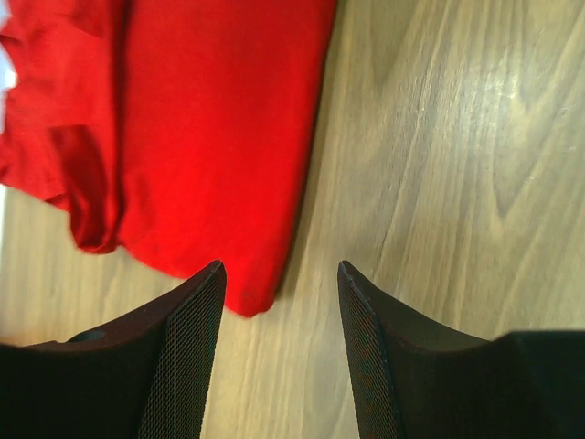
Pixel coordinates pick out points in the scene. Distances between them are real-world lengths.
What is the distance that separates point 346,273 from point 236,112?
12.9 cm

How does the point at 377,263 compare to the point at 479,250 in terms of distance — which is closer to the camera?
the point at 479,250

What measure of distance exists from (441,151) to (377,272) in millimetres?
65

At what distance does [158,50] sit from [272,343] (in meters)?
0.207

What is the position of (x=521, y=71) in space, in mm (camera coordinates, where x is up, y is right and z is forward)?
(62, 93, 145)

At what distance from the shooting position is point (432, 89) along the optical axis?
0.163 m

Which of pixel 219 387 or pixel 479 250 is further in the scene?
pixel 219 387

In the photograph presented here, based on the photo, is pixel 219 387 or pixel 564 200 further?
pixel 219 387

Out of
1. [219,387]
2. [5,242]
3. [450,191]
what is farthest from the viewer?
[5,242]

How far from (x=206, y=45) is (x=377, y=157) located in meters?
0.131

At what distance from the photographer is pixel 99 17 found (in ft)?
0.887

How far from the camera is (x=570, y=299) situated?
138mm

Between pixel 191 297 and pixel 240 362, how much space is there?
14.4cm

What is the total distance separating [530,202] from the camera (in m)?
0.144

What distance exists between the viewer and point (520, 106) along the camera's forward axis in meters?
0.145

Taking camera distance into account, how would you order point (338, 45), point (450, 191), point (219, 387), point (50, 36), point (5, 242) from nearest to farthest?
1. point (450, 191)
2. point (338, 45)
3. point (219, 387)
4. point (50, 36)
5. point (5, 242)

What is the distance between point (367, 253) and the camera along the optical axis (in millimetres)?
182

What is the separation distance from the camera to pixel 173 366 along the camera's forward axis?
0.085 meters

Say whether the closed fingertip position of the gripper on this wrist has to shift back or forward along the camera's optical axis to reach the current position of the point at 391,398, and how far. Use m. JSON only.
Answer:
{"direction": "back", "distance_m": 0.083}

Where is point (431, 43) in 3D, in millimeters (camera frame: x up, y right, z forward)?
(83, 63, 164)

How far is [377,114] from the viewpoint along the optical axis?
0.178 m

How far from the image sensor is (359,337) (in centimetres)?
9.8

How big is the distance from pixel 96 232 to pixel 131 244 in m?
0.028

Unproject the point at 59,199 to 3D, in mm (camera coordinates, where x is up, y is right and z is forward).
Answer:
(22, -219, 330)

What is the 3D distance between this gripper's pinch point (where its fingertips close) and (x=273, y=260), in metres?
0.046

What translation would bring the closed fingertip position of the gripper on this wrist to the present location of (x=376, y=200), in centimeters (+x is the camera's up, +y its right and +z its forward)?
(3.0, 4.7, 3.0)

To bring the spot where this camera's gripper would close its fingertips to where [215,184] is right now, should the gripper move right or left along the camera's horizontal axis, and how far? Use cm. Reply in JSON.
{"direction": "left", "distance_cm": 4.3}
